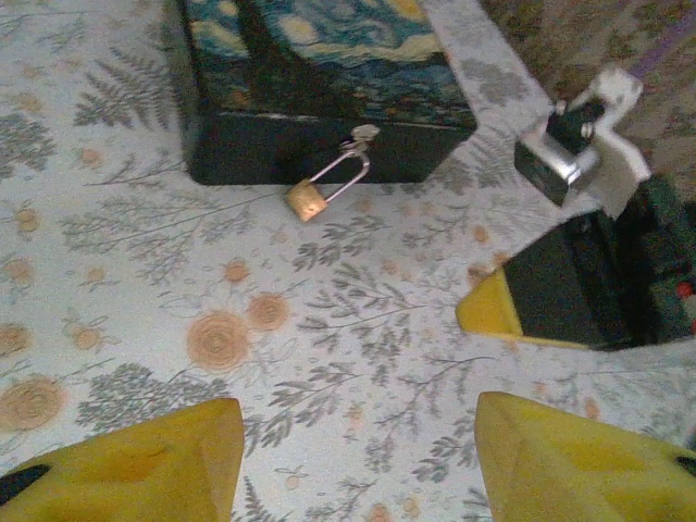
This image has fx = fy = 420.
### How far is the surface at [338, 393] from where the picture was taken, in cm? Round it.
Depth: 31 cm.

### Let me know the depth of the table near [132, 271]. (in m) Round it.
The table near [132, 271] sits about 0.28 m away.

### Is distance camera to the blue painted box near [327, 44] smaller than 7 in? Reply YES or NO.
NO.

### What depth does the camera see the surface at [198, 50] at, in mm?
Close to 278 mm.

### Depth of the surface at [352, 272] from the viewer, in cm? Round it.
Around 36 cm.

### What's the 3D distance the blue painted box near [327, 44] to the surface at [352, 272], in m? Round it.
Around 0.19 m.

